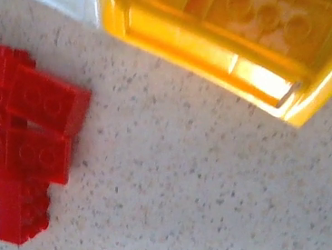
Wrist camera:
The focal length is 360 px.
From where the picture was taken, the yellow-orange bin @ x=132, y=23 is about 0.189 metres away.
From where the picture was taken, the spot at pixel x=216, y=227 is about 0.231 metres away.
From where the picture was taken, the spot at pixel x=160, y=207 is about 0.239 metres away.
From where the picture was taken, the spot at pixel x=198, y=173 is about 0.230 metres away.
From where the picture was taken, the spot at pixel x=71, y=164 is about 0.254 metres away.
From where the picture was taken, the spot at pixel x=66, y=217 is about 0.260 metres away.
